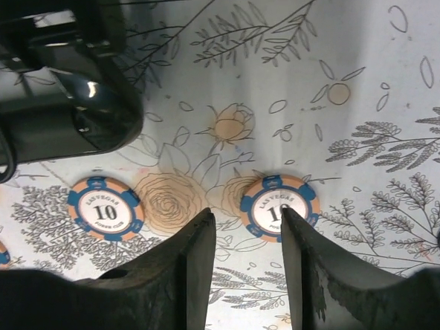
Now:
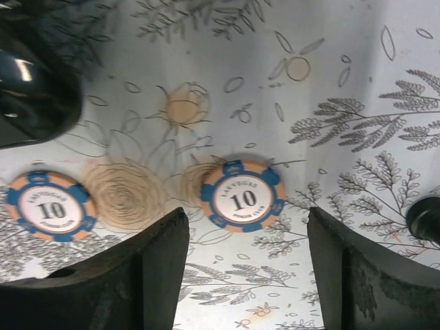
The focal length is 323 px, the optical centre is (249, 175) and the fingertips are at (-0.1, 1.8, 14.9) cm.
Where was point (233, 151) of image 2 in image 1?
[273, 167]
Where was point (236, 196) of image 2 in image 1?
[273, 208]
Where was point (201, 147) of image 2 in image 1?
[244, 162]
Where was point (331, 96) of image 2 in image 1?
[369, 119]
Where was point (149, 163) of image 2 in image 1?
[195, 174]
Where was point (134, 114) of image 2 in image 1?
[185, 130]
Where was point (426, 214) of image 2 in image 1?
out of view
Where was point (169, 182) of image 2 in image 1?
[211, 192]
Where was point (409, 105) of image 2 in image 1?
out of view
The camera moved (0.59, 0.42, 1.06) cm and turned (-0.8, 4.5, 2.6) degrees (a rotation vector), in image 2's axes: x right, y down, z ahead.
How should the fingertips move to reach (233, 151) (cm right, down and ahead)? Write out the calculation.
Match in image 1: (273, 167)
Lens distortion: small
Without the rotation = (273, 167) rotated by (0.8, -4.5, -2.6) degrees = (247, 162)
Disparity in x = 247 - 233 = 14 px
Pixels from centre = 247 - 249 = -2 px
Depth = (focal length · move right - pixels from centre · move ahead) / disparity = (323 · 0.59 - (-2) · 1.06) / 14 = (190.57 - (-2.12)) / 14 = 192.69 / 14 = 13.8 cm
Right of the camera = (x - centre x) · depth / focal length = (233 - 249) · 13.8 / 323 = -0.7 cm
Down from the camera = (y - centre y) · depth / focal length = (151 - 175) · 13.8 / 323 = -1.0 cm
Offset = (right, down, depth) - fingertips = (-0.7, -1.0, 13.8) - (-0.1, 1.8, 14.9) = (-0.6, -2.8, -1.1) cm
If I closed now, would that point be between the fingertips? no
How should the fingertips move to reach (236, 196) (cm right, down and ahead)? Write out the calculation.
Match in image 1: (273, 208)
Lens distortion: small
Without the rotation = (273, 208) rotated by (0.8, -4.5, -2.6) degrees = (249, 203)
Disparity in x = 249 - 236 = 13 px
Pixels from centre = 249 - 249 = 0 px
Depth = (focal length · move right - pixels from centre · move ahead) / disparity = (323 · 0.59 - 0 · 1.06) / 13 = (190.57 - 0) / 13 = 190.57 / 13 = 14.7 cm
Right of the camera = (x - centre x) · depth / focal length = (236 - 249) · 14.7 / 323 = -0.6 cm
Down from the camera = (y - centre y) · depth / focal length = (196 - 175) · 14.7 / 323 = 1.0 cm
Offset = (right, down, depth) - fingertips = (-0.6, 1.0, 14.7) - (-0.1, 1.8, 14.9) = (-0.5, -0.8, -0.2) cm
If I closed now, would that point be between the fingertips? maybe
